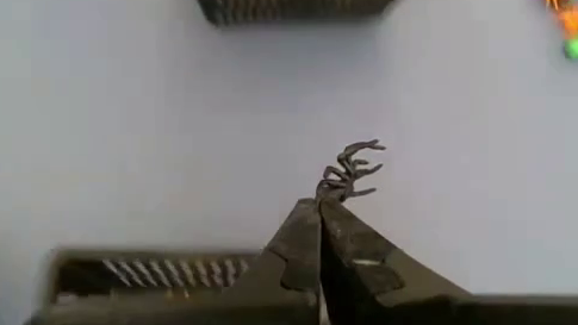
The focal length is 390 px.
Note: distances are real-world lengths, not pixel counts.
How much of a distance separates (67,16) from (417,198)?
0.27 meters

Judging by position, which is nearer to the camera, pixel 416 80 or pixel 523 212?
pixel 523 212

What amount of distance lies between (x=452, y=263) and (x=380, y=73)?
5.33 inches

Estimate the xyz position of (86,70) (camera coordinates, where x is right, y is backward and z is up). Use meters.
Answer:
(-0.136, -0.255, 0.061)

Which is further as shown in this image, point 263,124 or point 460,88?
point 460,88

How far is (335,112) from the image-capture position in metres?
0.26

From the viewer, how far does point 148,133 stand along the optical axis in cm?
24.4

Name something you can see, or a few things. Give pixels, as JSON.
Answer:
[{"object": "black spider", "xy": [350, 170]}]

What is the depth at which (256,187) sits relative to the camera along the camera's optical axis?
0.787 feet

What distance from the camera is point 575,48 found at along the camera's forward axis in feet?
0.97

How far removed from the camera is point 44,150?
0.23m

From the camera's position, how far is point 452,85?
28.1 centimetres

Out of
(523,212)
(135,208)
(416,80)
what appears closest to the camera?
(135,208)

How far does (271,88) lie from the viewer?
26.4 cm

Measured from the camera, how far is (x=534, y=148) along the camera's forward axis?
0.886ft

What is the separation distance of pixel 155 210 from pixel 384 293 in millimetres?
192

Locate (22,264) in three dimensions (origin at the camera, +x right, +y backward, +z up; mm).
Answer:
(-148, -210, -57)

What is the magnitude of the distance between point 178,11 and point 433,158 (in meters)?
0.21
